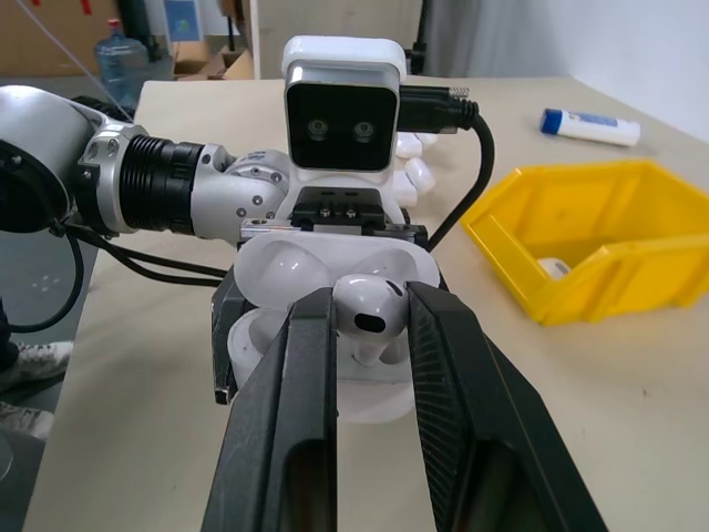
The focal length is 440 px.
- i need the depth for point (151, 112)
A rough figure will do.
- 61 cm, roughly.
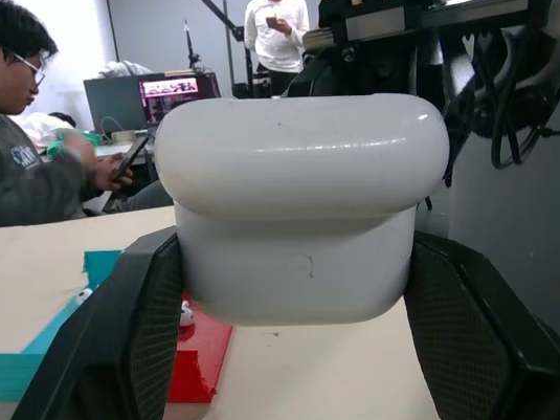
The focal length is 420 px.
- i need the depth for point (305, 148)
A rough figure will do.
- 7 cm, roughly.
